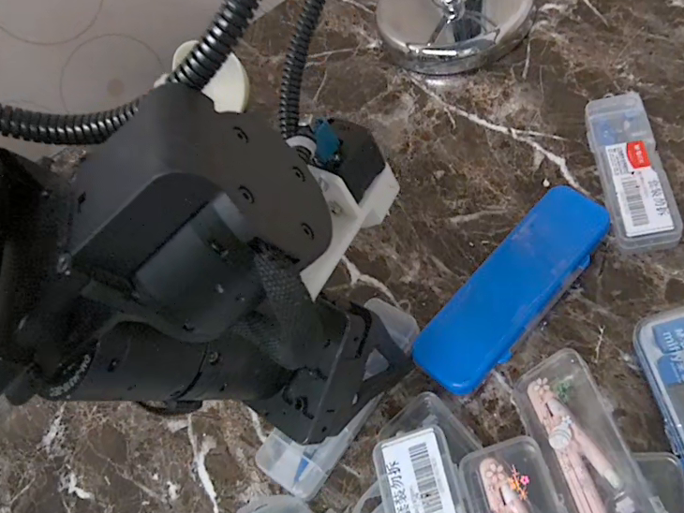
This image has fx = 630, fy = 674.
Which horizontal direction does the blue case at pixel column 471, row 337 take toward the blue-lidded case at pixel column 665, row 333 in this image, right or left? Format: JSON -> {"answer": "right"}
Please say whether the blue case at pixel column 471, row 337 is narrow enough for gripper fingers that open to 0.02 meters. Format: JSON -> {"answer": false}
